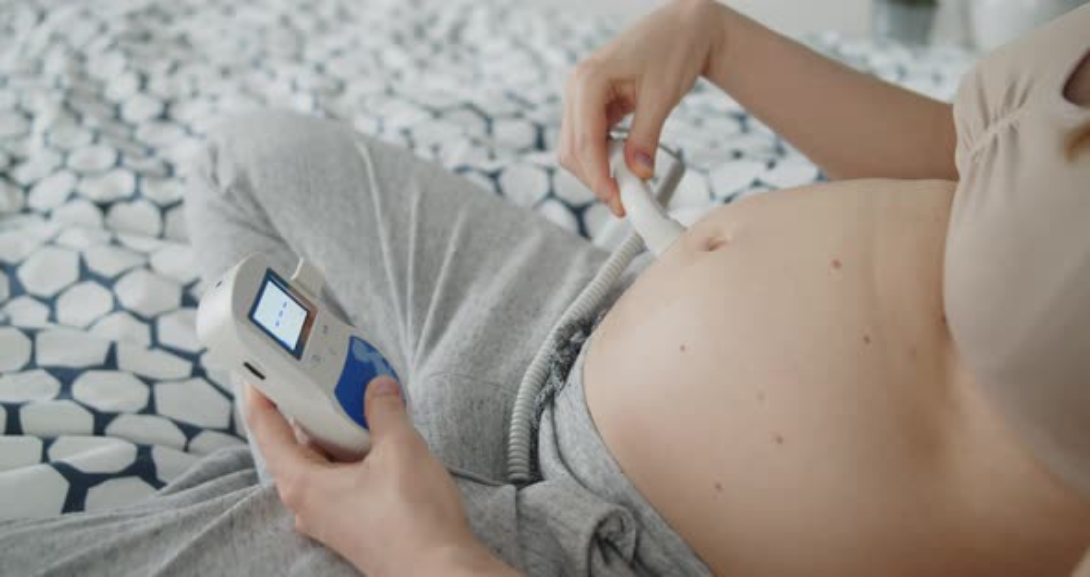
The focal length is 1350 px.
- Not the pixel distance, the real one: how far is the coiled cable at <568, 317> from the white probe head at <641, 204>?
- 8.3 centimeters
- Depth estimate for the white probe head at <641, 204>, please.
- 83.2 centimeters
